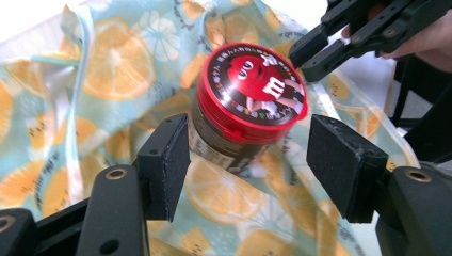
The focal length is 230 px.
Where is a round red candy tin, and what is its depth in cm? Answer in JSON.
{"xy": [249, 106], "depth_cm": 12.2}
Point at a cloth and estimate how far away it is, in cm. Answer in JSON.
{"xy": [90, 94], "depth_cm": 13.8}
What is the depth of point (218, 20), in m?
0.20
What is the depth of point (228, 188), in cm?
14.2
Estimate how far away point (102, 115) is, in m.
0.14
